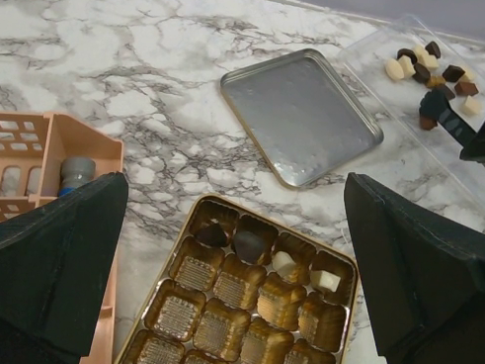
Would moving right or moving left take the gripper toward the silver metal tray at pixel (302, 117)? right
Is a 8 inches forward movement of the gripper going to undershoot the silver metal tray at pixel (302, 117) with the fingertips? Return a boolean. true
